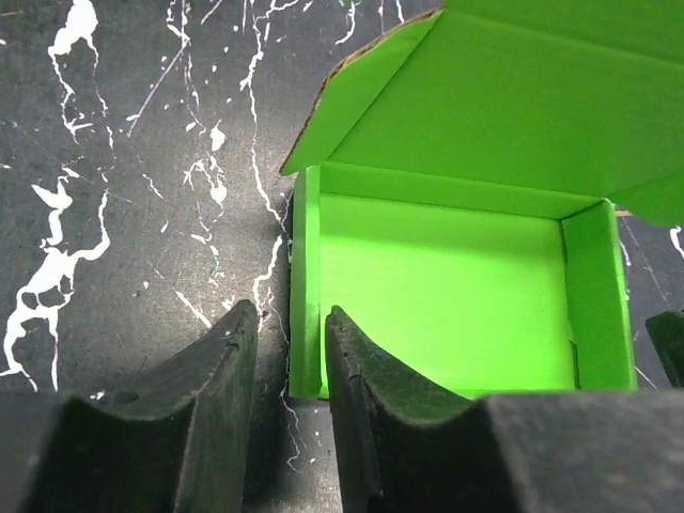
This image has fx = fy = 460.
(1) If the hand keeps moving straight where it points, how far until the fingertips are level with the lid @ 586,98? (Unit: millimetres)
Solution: approx. 26 mm
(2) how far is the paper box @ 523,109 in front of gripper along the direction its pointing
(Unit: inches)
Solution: approx. 1.1 in
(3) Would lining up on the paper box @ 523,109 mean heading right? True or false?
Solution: true
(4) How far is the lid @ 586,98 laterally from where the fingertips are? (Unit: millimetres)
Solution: right by 77 mm
